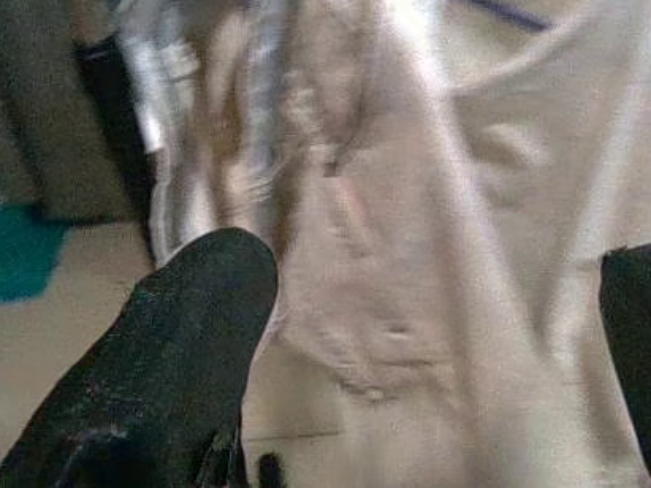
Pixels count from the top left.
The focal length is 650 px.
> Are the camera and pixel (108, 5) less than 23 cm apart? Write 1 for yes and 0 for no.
0
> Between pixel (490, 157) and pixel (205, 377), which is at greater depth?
Pixel (490, 157).
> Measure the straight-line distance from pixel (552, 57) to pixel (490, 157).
Approximately 7.5 cm.
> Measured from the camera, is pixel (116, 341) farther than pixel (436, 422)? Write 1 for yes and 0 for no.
0
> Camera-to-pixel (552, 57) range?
Approximately 32.4 cm.
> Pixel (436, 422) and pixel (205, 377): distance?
Approximately 28.0 cm.
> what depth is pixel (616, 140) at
Approximately 31.8 cm.
